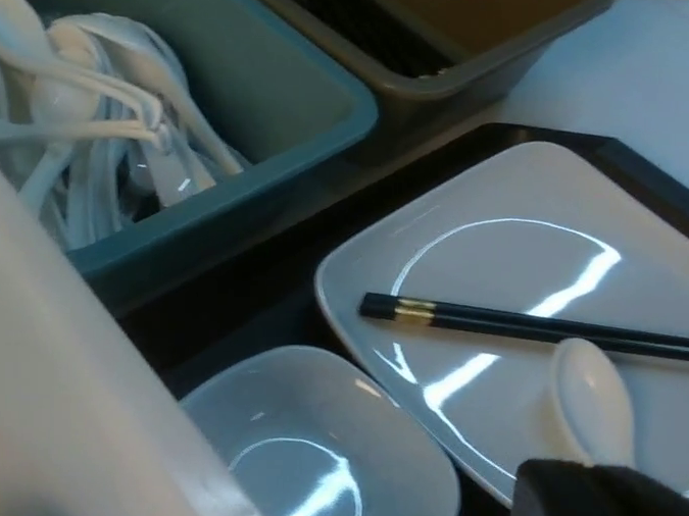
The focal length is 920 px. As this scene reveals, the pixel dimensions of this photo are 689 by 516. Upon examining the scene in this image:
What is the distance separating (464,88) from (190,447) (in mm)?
345

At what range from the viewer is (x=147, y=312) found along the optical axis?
48.5 cm

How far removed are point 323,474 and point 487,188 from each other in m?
0.242

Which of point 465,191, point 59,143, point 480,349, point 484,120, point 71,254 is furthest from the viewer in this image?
point 484,120

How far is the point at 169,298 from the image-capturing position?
49.6cm

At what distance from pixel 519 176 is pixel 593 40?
24.7 cm

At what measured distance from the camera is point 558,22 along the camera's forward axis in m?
0.619

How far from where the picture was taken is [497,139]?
659 millimetres

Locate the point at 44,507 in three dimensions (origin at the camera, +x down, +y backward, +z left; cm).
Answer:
(9.7, -34.5, 11.6)

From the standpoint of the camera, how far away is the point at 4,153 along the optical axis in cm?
47.1

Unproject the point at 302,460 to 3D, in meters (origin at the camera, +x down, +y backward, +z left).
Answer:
(0.099, -0.449, 0.020)

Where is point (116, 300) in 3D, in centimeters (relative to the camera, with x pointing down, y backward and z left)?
(2.2, -46.2, 11.6)

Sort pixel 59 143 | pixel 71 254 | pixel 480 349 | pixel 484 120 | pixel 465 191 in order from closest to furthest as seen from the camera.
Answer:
pixel 71 254, pixel 59 143, pixel 480 349, pixel 465 191, pixel 484 120

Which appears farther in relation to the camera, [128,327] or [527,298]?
[527,298]

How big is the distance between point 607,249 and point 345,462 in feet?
0.825

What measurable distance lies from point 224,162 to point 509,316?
0.187m

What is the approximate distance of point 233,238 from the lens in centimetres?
51.2

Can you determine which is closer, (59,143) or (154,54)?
(59,143)

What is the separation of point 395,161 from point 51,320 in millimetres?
351

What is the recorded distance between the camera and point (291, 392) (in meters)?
0.459

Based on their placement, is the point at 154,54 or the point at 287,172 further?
the point at 154,54

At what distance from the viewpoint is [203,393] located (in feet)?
1.427

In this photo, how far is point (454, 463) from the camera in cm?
46.8
